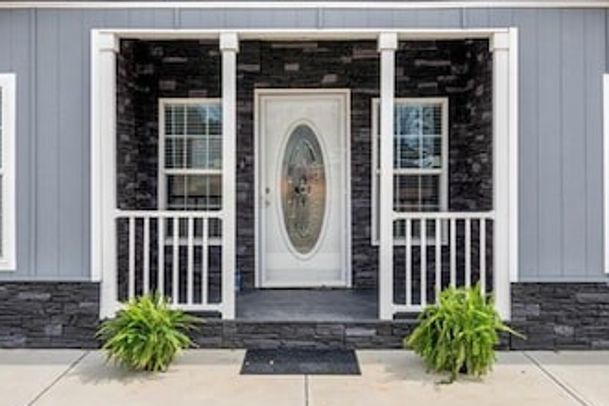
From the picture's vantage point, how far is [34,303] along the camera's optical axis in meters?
5.33

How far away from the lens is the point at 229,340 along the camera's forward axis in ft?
17.5

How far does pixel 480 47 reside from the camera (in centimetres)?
581

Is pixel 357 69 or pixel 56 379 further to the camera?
pixel 357 69

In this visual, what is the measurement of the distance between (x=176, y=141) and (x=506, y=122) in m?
3.24

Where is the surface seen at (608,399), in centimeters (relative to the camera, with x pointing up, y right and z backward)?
(-124, 193, -430)

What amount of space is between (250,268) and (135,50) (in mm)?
2436

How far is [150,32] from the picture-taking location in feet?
17.2

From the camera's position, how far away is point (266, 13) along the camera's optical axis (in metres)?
5.22

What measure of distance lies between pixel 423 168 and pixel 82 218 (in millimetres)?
3322

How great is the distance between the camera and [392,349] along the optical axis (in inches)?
209

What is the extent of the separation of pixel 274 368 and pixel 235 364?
31cm

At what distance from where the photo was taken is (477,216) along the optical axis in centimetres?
531

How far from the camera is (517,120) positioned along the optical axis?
17.2 feet

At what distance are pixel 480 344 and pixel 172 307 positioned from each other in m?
2.29

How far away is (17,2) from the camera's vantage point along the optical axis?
5.20m

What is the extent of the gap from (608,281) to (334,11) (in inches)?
120

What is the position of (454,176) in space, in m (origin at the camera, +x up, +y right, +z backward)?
(0.27, 1.49, -6.53)

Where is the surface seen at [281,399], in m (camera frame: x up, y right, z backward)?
(-1.24, -0.15, -4.27)

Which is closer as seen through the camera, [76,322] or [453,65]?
[76,322]

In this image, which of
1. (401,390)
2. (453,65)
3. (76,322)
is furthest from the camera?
(453,65)

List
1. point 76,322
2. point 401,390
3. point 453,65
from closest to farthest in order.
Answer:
point 401,390
point 76,322
point 453,65
